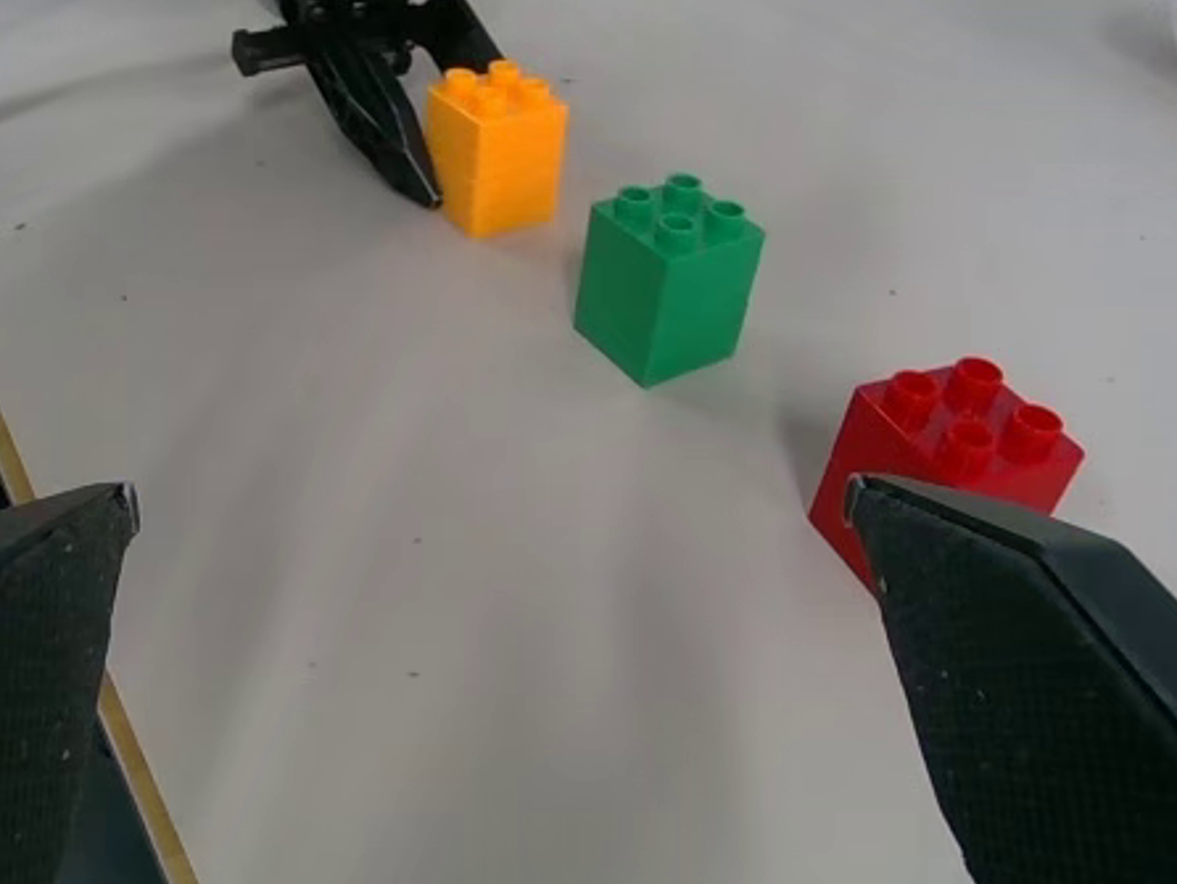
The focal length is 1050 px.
width of the orange cube @ (497, 146)? (Unit: centimeters) around 4.0 centimeters
For this photo, is the red cube @ (951, 463) or the green cube @ (666, 278) closer to the camera? the red cube
In this picture, how far from the camera is the orange cube @ (497, 146)? (Unit: centimeters) around 30.6 centimeters
